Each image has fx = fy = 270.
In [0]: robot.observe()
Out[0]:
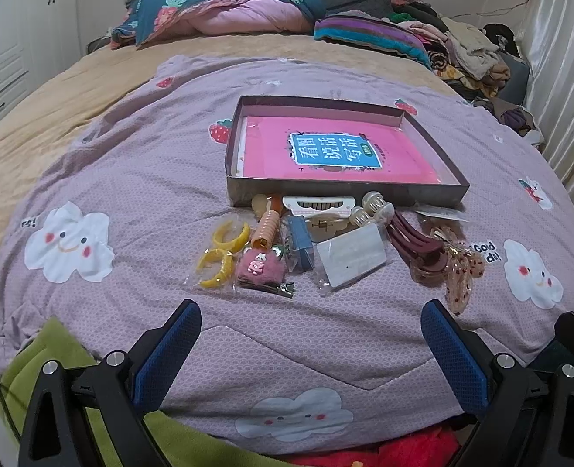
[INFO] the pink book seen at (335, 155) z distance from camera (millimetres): 360
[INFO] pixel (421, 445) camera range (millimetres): 216
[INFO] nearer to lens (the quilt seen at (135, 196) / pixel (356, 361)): pixel (356, 361)
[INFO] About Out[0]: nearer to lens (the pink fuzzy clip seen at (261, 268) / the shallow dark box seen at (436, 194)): pink fuzzy clip
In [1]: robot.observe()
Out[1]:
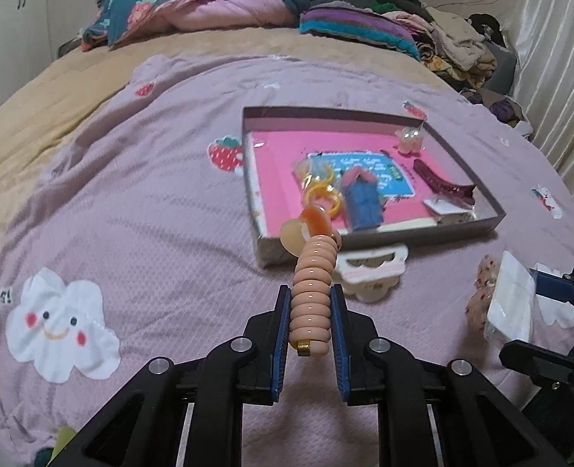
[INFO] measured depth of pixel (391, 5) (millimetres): 1213
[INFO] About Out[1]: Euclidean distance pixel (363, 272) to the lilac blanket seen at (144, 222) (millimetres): 207
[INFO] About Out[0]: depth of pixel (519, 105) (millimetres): 1235
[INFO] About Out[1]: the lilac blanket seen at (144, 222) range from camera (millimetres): 235
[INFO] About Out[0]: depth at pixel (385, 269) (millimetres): 247
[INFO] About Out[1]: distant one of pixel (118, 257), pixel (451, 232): pixel (451, 232)
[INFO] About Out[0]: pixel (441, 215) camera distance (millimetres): 300
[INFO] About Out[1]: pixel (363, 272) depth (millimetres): 211
